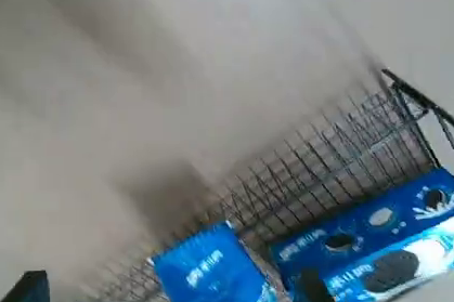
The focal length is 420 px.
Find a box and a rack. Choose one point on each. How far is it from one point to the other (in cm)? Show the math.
Box: pixel (427, 226), depth ≈ 33.4 cm
Rack: pixel (364, 145), depth ≈ 36.2 cm
Offset in the image plane ≈ 7.5 cm
Depth offset = 36.2 - 33.4 = 2.8 cm
Distance = √(offset in the image plane² + depth offset²) = √(7.5² + 2.8²) = 8.0 cm
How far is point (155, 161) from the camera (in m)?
0.339
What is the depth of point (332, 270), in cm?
34.5
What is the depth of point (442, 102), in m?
0.353
